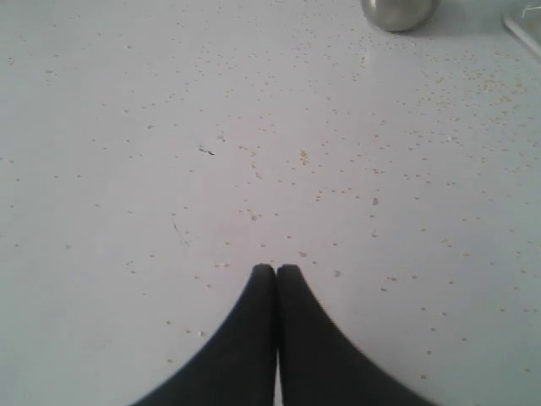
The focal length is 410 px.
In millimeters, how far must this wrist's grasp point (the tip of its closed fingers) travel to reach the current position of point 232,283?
131

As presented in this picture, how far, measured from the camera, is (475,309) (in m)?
0.22

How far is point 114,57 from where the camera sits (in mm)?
415

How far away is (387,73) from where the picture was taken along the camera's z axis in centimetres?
36.0

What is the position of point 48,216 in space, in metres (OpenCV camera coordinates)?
(-0.152, 0.022, 0.290)

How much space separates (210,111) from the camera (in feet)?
1.15

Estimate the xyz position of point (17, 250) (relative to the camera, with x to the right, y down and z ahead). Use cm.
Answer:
(-16.4, 4.3, 27.4)

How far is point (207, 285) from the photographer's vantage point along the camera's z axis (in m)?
0.25

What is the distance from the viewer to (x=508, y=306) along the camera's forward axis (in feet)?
0.73

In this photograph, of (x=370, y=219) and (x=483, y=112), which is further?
(x=483, y=112)

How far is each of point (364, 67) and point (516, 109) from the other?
12.4 cm

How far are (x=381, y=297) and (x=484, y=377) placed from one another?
0.195ft

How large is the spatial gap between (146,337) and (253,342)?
6.85 inches

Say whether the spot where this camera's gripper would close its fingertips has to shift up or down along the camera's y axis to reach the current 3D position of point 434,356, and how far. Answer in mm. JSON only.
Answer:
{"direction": "down", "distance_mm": 55}

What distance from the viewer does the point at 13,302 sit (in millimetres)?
250

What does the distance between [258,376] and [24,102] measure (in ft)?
1.30

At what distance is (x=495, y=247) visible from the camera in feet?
0.81

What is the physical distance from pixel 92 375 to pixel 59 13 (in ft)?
1.39

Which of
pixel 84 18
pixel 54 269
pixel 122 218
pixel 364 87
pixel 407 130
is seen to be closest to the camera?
pixel 54 269

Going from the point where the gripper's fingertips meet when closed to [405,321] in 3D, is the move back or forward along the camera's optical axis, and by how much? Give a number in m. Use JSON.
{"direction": "forward", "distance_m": 0.103}

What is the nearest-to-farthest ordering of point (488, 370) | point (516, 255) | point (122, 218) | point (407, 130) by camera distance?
1. point (488, 370)
2. point (516, 255)
3. point (122, 218)
4. point (407, 130)

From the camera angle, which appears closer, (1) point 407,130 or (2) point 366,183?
(2) point 366,183

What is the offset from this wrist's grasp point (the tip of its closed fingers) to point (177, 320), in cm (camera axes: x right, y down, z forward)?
(-5.3, 4.5, 11.4)

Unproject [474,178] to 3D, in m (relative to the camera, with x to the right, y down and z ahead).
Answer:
(0.137, -0.004, 0.279)

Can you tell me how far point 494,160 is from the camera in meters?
0.29

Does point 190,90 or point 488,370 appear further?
point 190,90

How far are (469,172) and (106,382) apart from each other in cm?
25.4
